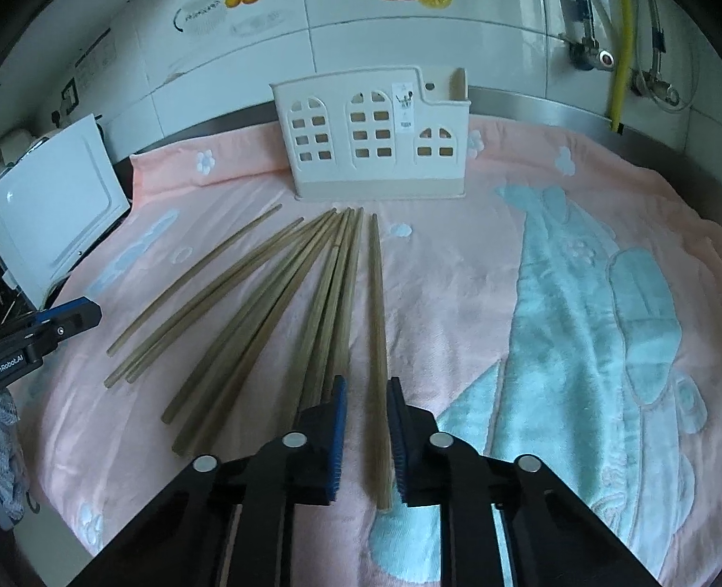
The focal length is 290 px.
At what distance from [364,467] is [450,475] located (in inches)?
2.76

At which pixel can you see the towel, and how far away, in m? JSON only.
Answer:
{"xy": [577, 298], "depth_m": 0.172}

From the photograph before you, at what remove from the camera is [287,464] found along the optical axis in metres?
0.07

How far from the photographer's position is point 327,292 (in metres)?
0.20

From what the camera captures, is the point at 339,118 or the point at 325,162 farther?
the point at 325,162

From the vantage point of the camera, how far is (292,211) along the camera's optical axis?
30.3cm

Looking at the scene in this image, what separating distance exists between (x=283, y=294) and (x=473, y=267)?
14.0cm

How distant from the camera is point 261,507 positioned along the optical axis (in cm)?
4.9

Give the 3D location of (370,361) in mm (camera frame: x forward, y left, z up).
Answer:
(159, -5, -38)

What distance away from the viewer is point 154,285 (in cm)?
24.3

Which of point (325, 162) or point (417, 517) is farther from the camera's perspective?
point (325, 162)

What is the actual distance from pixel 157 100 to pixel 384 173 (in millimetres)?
481

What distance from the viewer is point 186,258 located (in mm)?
268

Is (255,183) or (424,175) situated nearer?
(424,175)

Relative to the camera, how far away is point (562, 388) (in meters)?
0.13

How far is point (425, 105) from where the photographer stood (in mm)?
225

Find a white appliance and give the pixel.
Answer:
[50,203]

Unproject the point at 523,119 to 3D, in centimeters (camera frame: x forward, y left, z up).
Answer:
(30.1, -21.8, 24.1)

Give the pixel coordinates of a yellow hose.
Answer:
(625, 50)

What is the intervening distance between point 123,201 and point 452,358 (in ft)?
2.12
